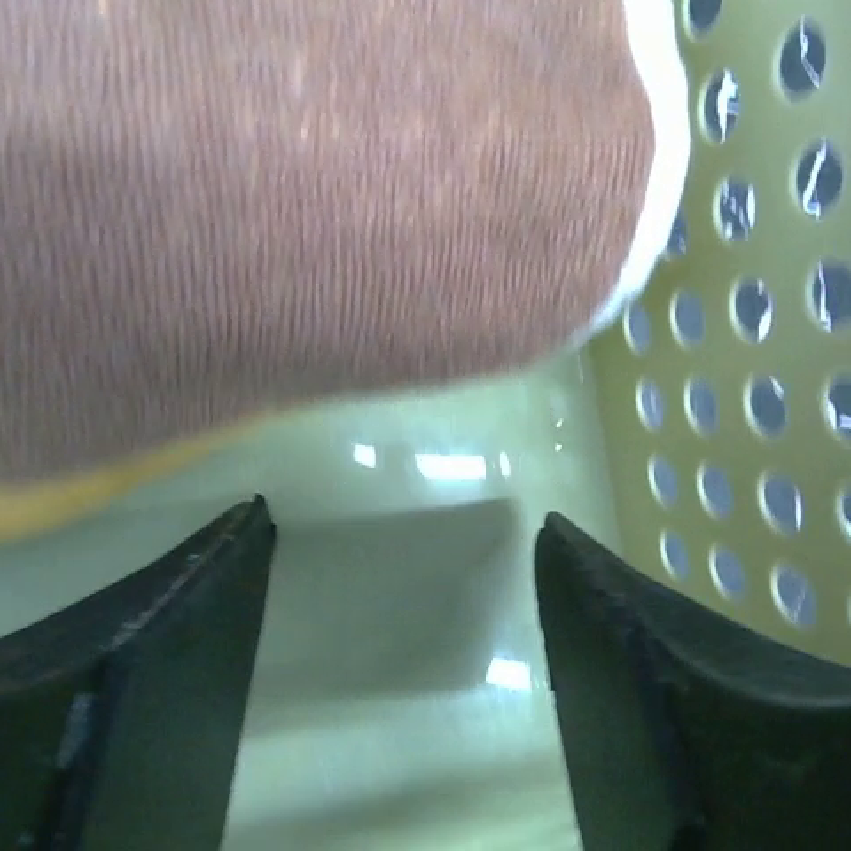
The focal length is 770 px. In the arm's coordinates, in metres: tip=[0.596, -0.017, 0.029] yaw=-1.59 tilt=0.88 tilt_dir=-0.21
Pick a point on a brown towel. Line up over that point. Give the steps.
Brown towel: pixel (75, 229)
Spot straight below the gripper: (389, 523)
Gap right in the picture ≈ -0.050 m
Gap up in the picture ≈ 0.044 m
Picture right, in the arm's axes = (cos(yaw), sin(yaw)) = (cos(-1.59), sin(-1.59)) = (-0.019, -1.000)
Picture up, in the arm's axes = (-sin(yaw), cos(yaw)) = (1.000, -0.019)
Move = gap right · picture right + gap up · picture up = -0.050 · (-0.019, -1.000) + 0.044 · (1.000, -0.019) = (0.045, 0.049) m
New position = tip + move = (0.596, -0.017) + (0.045, 0.049) = (0.641, 0.032) m
Length of the move = √(0.045² + 0.049²) = 0.067 m
Lined up to begin with (within 0.02 m)? 0.067 ≥ 0.02, so no
